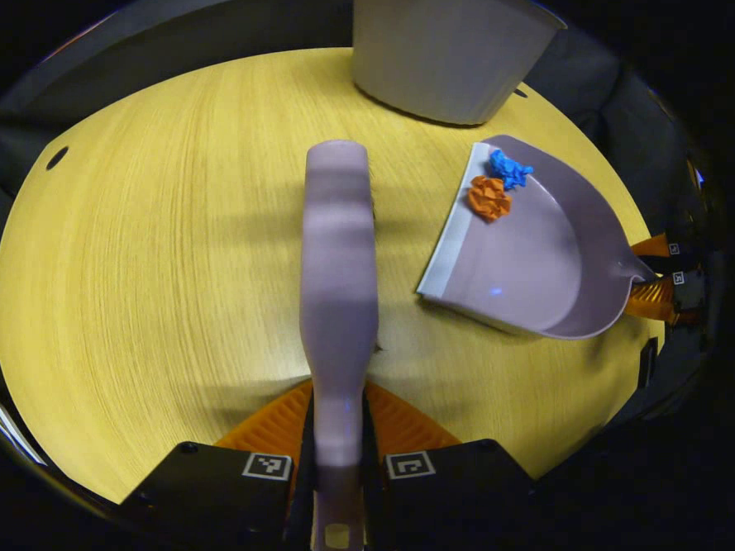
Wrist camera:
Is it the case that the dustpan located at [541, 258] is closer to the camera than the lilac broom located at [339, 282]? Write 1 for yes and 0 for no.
0
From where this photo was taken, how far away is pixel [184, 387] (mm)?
127 millimetres
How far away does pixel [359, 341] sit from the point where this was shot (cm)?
9.0 centimetres
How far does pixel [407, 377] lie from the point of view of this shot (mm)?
157 millimetres
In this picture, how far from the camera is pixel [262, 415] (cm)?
9.1 centimetres
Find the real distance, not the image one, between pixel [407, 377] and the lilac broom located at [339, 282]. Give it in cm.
10.3 centimetres
